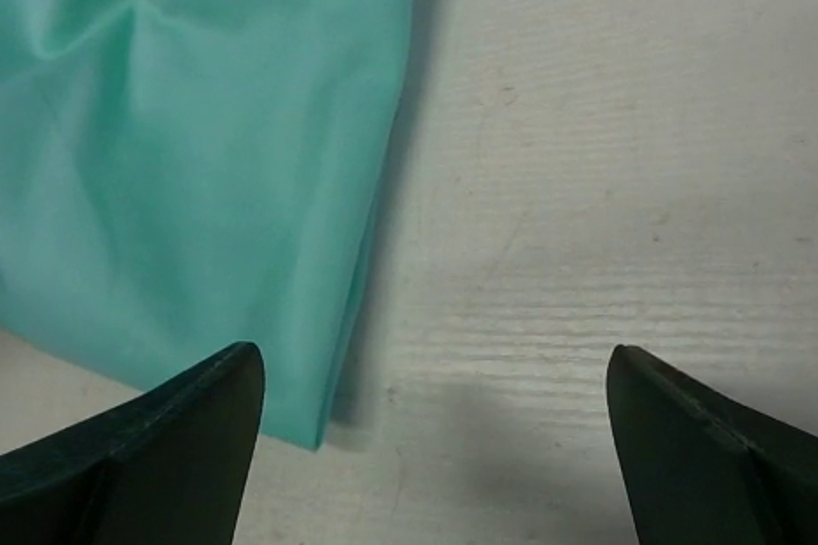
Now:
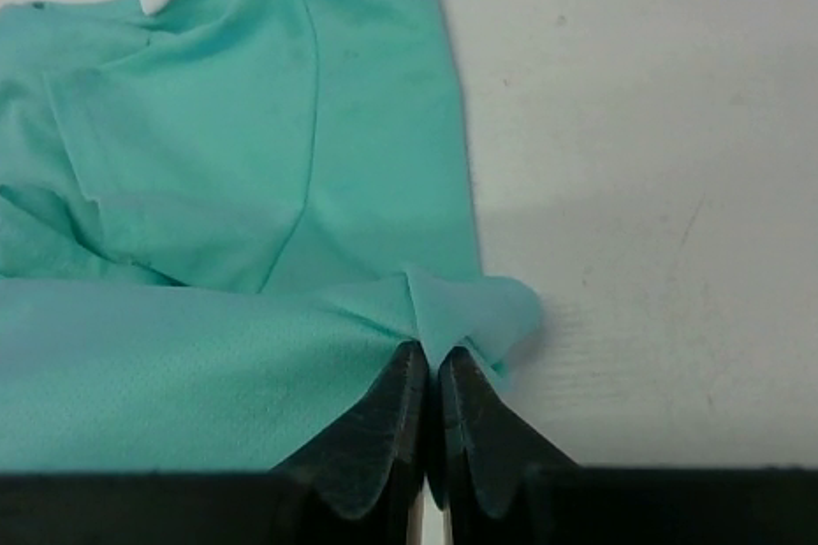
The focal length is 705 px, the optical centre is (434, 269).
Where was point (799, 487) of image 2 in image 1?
on the gripper
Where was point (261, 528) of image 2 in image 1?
on the gripper
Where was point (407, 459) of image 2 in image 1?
on the gripper
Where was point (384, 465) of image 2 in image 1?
on the gripper
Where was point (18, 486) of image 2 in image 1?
on the gripper
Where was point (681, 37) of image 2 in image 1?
out of view
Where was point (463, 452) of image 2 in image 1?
on the gripper
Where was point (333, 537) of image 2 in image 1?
on the gripper
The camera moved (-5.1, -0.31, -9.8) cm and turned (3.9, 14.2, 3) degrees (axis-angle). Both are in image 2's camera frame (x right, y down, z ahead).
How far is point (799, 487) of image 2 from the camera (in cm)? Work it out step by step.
Same point in image 1: it moves with the camera, so can't triangulate
Estimated depth ≈ 3.4 cm
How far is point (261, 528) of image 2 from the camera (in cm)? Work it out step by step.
Same point in image 1: it moves with the camera, so can't triangulate
Estimated depth ≈ 3.9 cm
